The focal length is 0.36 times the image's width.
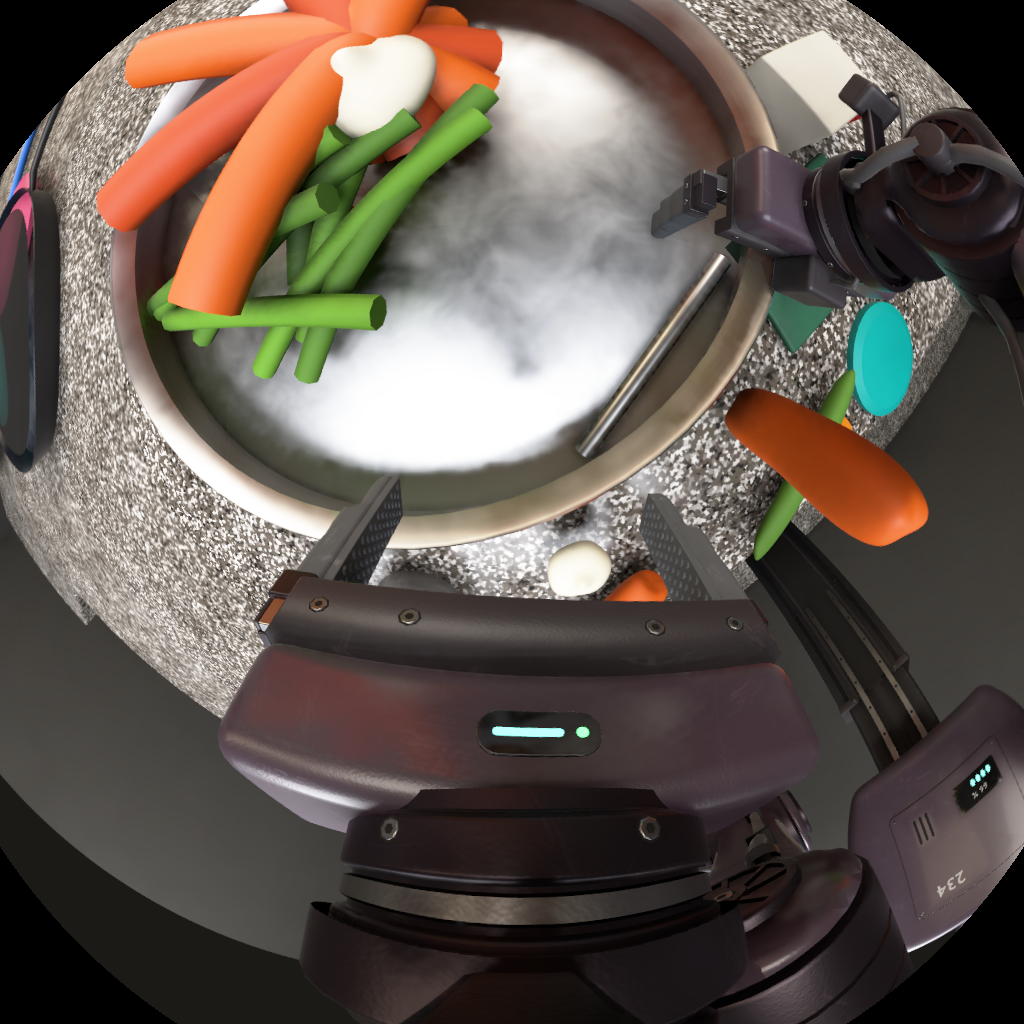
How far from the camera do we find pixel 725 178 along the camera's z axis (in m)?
0.114

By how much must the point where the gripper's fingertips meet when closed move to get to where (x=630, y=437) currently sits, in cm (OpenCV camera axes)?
(7.2, -4.5, 6.5)

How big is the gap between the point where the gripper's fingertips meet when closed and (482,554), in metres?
0.208

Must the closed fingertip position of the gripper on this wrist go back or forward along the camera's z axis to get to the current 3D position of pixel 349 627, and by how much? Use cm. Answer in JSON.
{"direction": "back", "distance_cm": 9.8}

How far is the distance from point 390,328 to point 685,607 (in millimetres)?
273

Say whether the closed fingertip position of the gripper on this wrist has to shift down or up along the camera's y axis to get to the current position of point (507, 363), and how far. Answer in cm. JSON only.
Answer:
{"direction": "up", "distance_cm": 10.9}

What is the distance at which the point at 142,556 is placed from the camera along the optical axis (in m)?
0.396

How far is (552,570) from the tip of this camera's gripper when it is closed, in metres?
0.150

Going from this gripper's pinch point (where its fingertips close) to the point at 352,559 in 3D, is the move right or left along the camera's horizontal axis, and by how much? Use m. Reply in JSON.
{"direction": "left", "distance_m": 0.056}

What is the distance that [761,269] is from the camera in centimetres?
15.7

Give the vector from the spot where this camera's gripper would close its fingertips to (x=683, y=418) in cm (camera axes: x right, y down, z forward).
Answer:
(10.0, -5.4, 4.2)

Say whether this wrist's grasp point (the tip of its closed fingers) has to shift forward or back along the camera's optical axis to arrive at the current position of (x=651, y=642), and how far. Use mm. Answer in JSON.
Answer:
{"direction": "back", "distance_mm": 97}

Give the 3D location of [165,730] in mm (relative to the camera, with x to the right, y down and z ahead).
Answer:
(-1494, 942, 875)

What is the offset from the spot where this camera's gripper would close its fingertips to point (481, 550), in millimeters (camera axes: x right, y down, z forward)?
(-35, 42, 197)

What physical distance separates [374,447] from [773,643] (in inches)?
12.04

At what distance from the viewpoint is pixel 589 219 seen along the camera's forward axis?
20.6 cm

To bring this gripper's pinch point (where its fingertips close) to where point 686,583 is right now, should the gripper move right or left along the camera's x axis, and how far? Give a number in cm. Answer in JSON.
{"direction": "right", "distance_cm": 5.4}

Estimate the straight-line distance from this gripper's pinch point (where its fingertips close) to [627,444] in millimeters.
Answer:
103

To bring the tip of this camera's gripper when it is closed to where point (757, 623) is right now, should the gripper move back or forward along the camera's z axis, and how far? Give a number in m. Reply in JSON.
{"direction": "back", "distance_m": 0.094}

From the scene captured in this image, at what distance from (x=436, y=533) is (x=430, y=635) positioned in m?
0.191
